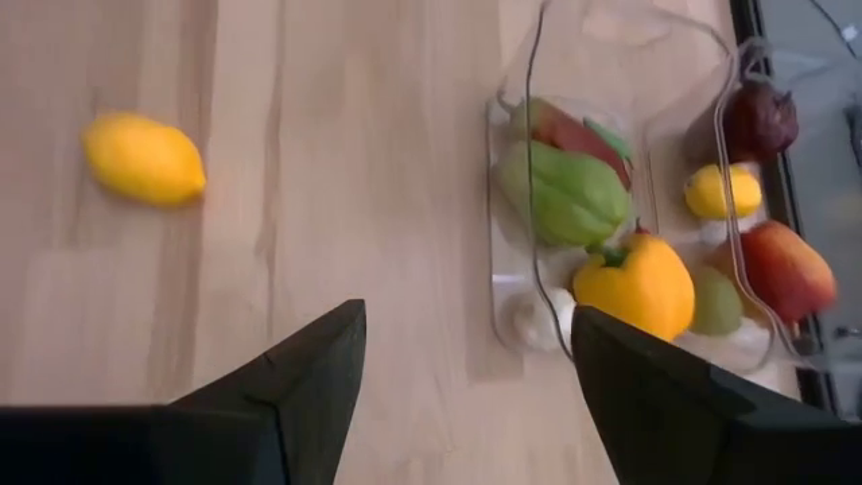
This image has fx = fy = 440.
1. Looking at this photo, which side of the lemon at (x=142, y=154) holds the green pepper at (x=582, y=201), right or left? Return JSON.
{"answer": "right"}
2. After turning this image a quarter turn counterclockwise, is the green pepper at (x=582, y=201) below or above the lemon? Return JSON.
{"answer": "above"}
